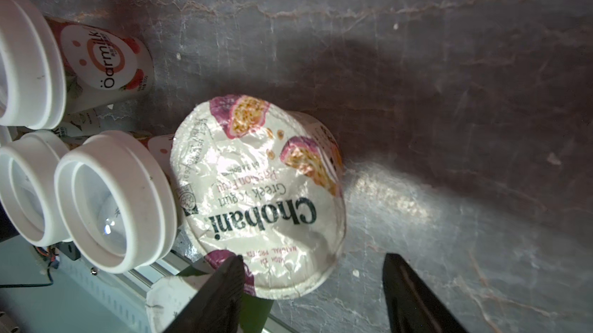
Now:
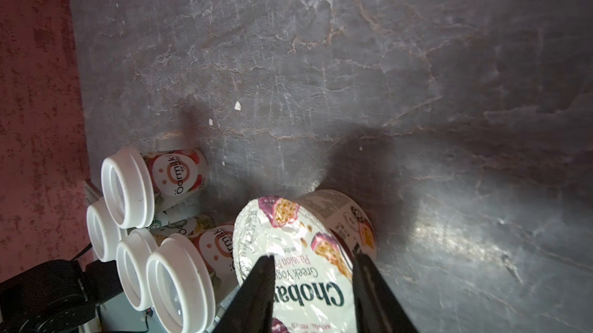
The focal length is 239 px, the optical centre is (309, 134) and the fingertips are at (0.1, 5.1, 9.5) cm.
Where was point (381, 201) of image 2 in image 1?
[411, 96]
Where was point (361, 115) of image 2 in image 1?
out of view
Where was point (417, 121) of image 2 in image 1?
out of view
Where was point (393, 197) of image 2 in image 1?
[428, 90]
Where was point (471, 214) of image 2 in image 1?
[525, 105]
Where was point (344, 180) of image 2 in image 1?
[364, 71]
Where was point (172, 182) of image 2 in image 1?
[97, 67]
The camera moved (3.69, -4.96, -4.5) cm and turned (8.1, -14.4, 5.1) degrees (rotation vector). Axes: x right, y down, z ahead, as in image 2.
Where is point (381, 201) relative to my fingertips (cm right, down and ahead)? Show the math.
Match in image 1: (411, 96)
Lens distortion: small
Without the rotation = (411, 96) rotated by (-8.1, 14.4, -5.1) degrees = (487, 114)
Shift in x = 487 − 381 = 106 px
Pixels from centre = 487 − 309 = 178 px
Depth = (focal length × move right − pixels from centre × move ahead) ÷ shift = (239 × 3.69 − 178 × (-4.5)) ÷ 106 = (881.91 − (-801)) ÷ 106 = 1682.91 ÷ 106 = 15.9 cm
Right of the camera ≈ 4.8 cm
Down from the camera ≈ 4.1 cm
From the fingertips = (right, down, depth) − fingertips = (4.8, 4.1, 15.9) − (0.1, 5.1, 9.5) = (4.7, -1.0, 6.4) cm
If I closed now, would that point be between the fingertips? no
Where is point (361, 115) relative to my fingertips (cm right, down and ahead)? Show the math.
Match in image 1: out of view, so can't triangulate
Depth by eye ≈ 15.9 cm
Right of the camera = (x − centre x) × depth ÷ focal length = (361 − 309) × 15.9 ÷ 239 = 3.5 cm
Down from the camera = (y − centre y) × depth ÷ focal length = (115 − 134) × 15.9 ÷ 239 = -1.3 cm
From the fingertips = (right, down, depth) − fingertips = (3.5, -1.3, 15.9) − (0.1, 5.1, 9.5) = (3.4, -6.4, 6.4) cm
If I closed now, would that point be between the fingertips? no
